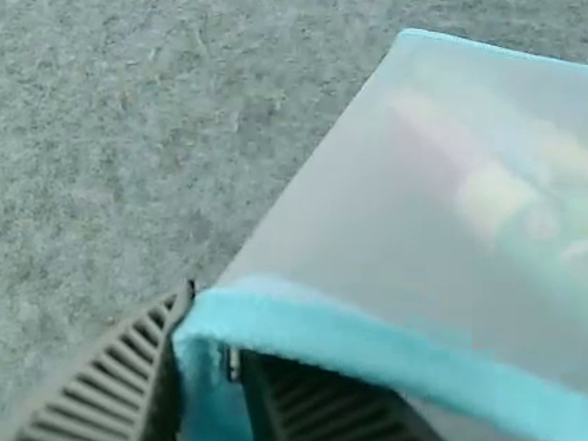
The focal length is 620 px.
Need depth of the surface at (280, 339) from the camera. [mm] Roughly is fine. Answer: 101
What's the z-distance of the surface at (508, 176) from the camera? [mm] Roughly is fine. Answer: 203
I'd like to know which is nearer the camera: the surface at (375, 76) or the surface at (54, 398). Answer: surface at (54, 398)
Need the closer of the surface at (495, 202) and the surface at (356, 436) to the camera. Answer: surface at (356, 436)
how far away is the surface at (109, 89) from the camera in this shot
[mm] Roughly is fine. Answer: 242
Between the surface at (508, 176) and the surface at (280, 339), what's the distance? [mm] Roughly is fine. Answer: 129
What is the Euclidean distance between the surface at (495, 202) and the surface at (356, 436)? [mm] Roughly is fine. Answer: 129
